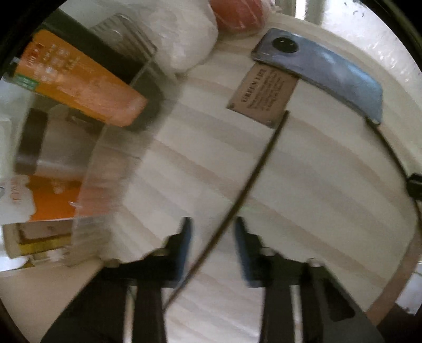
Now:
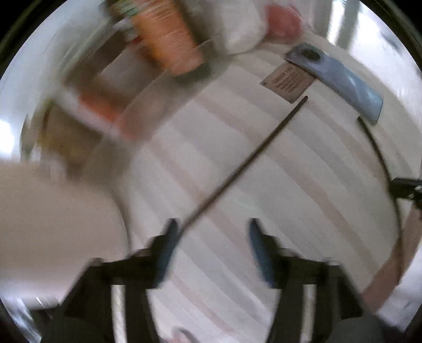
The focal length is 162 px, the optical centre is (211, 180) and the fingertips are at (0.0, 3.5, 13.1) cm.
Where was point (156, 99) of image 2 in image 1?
[109, 163]
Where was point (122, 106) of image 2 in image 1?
[77, 187]
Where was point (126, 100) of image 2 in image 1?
[76, 178]
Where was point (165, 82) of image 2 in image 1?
[113, 137]
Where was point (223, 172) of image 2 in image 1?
[204, 240]
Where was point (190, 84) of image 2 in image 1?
[142, 129]
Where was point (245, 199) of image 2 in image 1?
[233, 259]
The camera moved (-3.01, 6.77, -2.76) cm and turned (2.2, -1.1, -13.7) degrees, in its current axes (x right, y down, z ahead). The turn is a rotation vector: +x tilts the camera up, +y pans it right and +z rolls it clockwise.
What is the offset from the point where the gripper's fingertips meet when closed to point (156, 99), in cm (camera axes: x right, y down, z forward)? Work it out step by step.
Same point in image 1: (109, 163)
Lens distortion: too large to triangulate
Depth: about 18.5 cm
Right of the camera: about -7.4 cm
Down from the camera: about -10.6 cm
From the fingertips = (right, down, depth) - fingertips = (-7.4, -10.6, 18.5) - (0.0, 3.5, 13.1) = (-7.4, -14.1, 5.4) cm
Between the fingers? no
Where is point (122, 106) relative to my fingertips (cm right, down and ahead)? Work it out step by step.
Same point in image 1: (77, 187)
Lens distortion: too large to triangulate
Depth: about 16.4 cm
Right of the camera: about -11.1 cm
Down from the camera: about -9.1 cm
From the fingertips = (right, down, depth) - fingertips = (-11.1, -9.1, 16.4) - (0.0, 3.5, 13.1) = (-11.1, -12.6, 3.3) cm
Between the fingers? no
